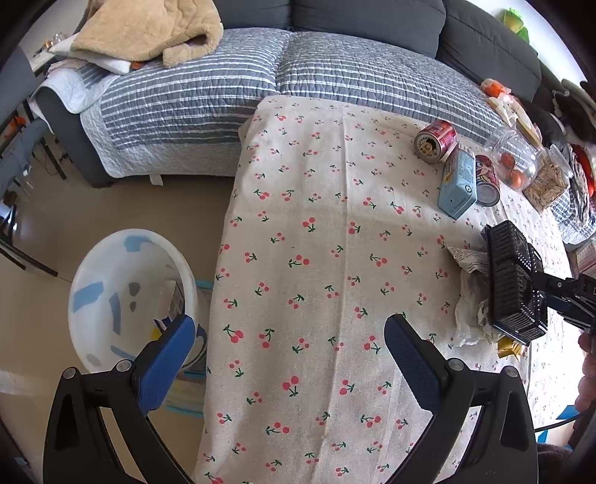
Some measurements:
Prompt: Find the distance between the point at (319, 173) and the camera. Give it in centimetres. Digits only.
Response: 25.4

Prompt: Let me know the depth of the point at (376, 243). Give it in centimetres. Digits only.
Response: 21.7

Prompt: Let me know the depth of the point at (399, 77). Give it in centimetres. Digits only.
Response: 32.2

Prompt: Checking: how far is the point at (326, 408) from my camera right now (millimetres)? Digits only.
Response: 148

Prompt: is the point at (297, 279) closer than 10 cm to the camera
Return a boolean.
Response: false

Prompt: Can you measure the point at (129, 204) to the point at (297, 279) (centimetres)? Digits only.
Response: 69.2

